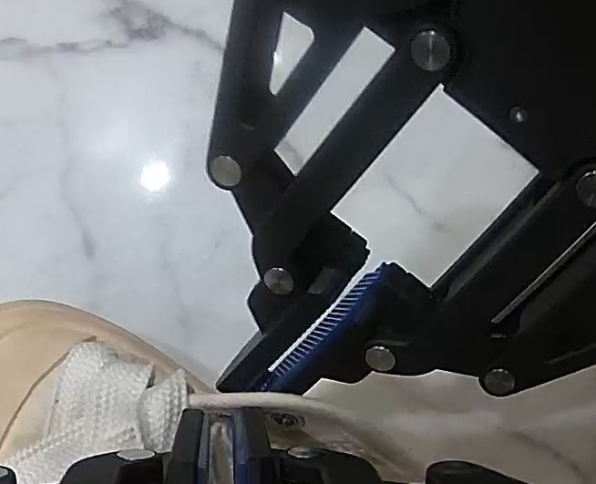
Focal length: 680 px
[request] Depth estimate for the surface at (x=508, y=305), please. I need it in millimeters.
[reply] 134
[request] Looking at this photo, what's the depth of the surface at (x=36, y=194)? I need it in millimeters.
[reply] 334
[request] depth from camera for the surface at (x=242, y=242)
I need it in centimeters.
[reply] 31.3
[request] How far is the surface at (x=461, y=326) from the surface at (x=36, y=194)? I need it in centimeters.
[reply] 26.2
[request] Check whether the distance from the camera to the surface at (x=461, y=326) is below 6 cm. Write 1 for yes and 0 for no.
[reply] 0
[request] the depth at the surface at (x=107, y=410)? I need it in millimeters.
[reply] 174
